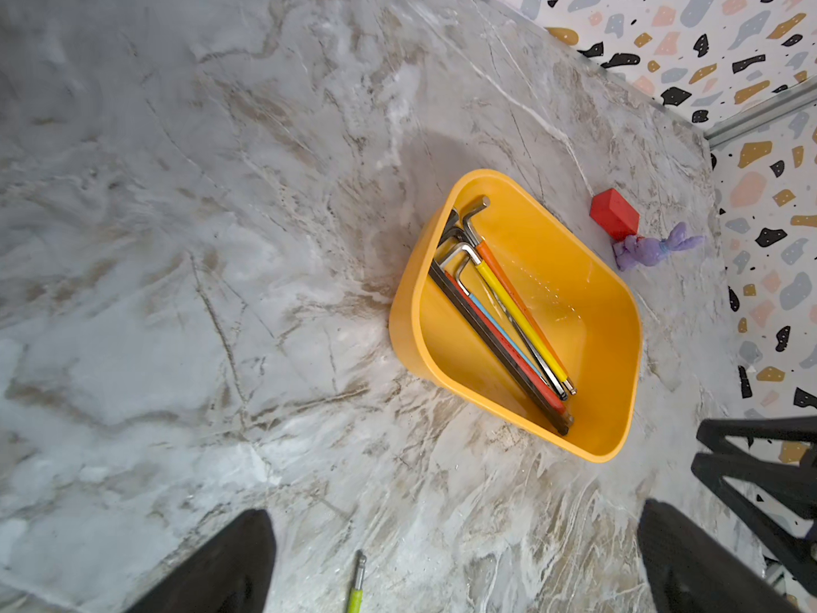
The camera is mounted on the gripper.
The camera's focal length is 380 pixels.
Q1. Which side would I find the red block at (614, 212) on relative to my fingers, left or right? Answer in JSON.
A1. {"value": "right"}

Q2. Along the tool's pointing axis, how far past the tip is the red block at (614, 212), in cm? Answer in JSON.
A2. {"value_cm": 38}

